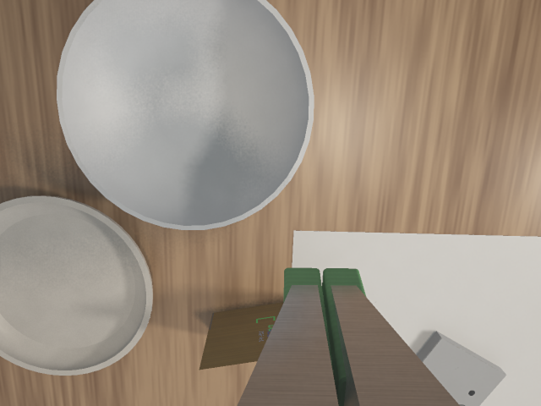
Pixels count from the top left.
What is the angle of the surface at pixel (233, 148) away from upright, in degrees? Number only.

88

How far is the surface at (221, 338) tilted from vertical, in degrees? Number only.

0

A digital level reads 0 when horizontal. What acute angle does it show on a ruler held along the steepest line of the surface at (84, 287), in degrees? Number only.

0

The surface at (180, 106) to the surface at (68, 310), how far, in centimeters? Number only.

17.9

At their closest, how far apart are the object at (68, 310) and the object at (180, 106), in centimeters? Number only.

3.0

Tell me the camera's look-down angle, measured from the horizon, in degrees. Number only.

75

